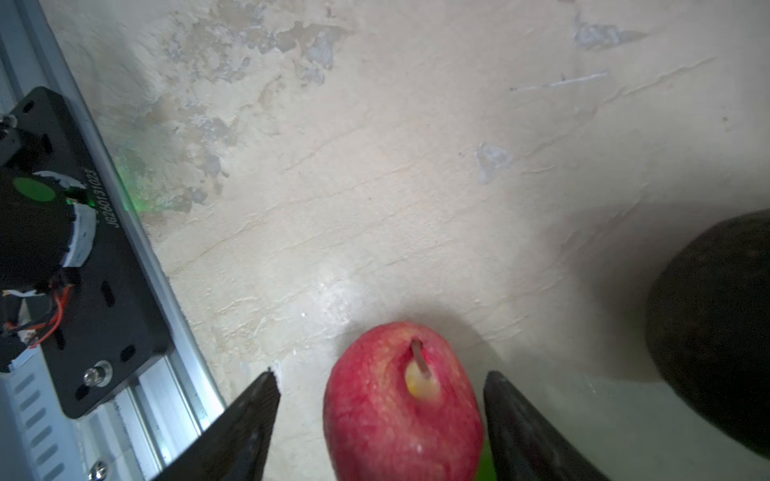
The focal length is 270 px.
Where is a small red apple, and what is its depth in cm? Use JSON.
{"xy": [402, 416], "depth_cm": 7.7}
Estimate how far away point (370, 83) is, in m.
0.143
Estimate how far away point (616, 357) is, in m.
0.108
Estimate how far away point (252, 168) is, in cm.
15.3
